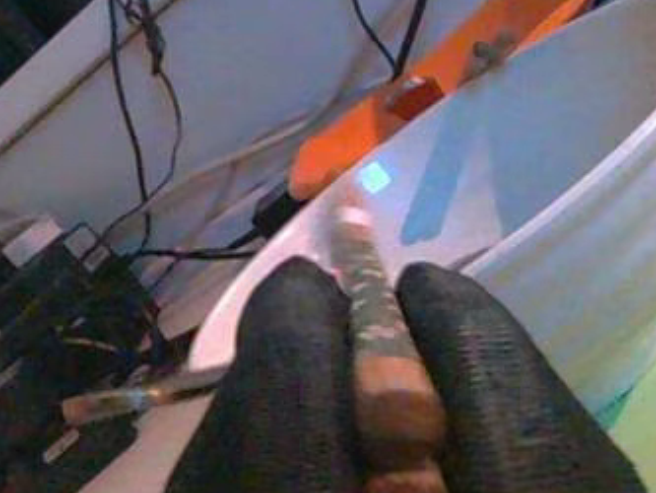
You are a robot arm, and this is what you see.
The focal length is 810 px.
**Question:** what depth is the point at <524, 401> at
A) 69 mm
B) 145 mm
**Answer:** A

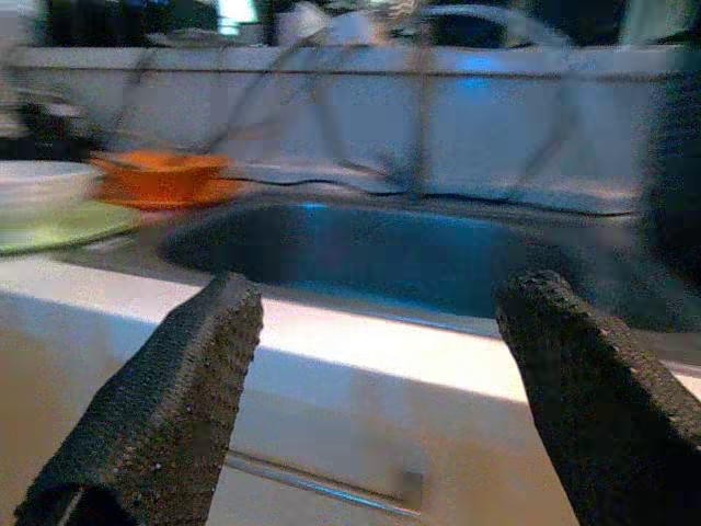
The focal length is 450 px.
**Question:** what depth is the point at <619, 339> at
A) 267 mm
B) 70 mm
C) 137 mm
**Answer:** B

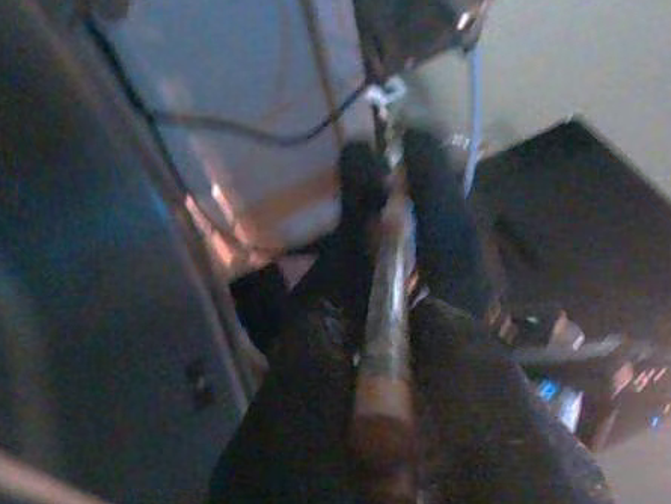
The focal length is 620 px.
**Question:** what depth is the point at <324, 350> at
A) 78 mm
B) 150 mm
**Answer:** A

